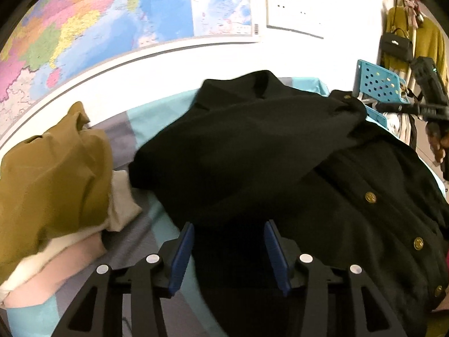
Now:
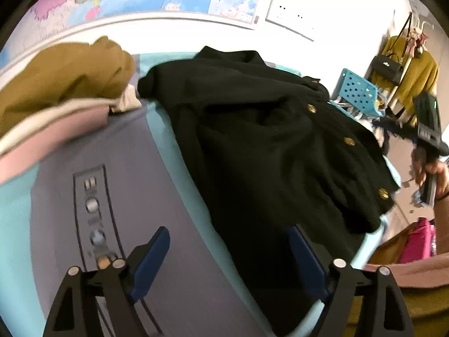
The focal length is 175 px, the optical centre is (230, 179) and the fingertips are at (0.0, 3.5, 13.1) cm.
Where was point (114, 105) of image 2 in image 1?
[105, 228]
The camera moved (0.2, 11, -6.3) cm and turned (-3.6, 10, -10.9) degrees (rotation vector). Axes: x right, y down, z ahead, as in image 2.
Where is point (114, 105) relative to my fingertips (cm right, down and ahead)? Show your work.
Same point in image 1: (105, 228)
Lens distortion: too large to triangulate
Estimated depth ≈ 17.5 cm
Right of the camera ≈ -15.0 cm
Down from the camera ≈ -9.6 cm
Offset = (right, down, depth) - fingertips = (-15.0, -9.6, 17.5) - (0.0, 3.5, 13.1) = (-15.0, -13.1, 4.4) cm
Would closing now pinch that exact spot? no
